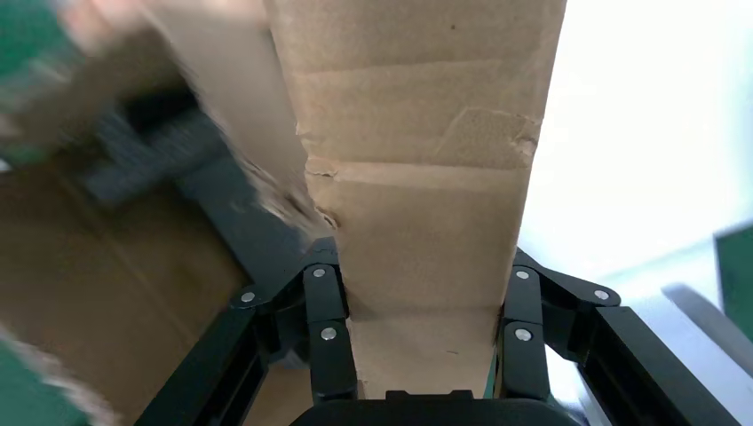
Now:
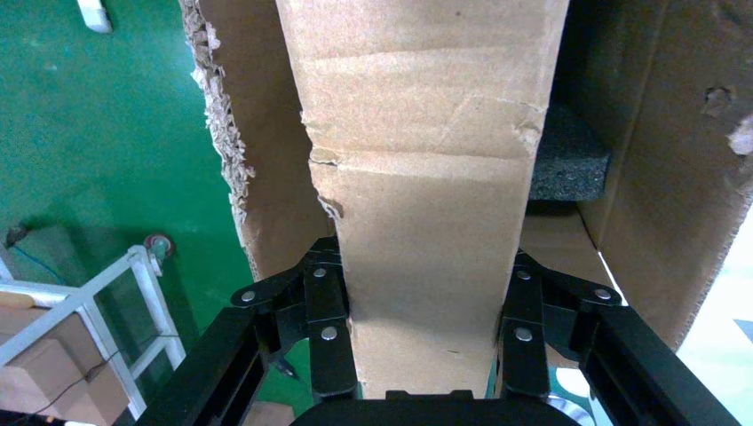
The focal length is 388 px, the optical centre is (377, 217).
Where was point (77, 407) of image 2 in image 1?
out of view
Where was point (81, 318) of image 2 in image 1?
out of view
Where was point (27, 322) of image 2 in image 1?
out of view
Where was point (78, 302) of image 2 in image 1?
out of view
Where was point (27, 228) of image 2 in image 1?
out of view
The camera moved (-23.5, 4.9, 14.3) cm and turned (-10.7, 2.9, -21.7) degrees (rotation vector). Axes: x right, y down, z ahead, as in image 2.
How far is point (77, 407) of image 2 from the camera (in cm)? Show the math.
In image 1: out of view, so can't triangulate
Estimated depth: about 105.0 cm
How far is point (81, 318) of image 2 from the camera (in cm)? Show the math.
In image 1: out of view, so can't triangulate
Estimated depth: about 109.8 cm
